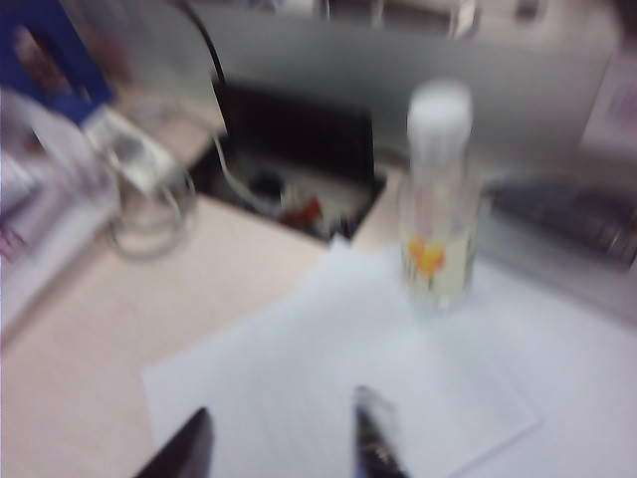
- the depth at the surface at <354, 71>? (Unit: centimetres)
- 49.2 cm
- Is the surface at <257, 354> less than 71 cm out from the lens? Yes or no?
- yes
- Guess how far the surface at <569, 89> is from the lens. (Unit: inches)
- 15.1 in
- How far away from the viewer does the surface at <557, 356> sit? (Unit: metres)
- 0.385 m
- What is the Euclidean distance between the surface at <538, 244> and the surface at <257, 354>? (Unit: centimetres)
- 29.7 cm
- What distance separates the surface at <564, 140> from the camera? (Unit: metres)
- 0.424 m
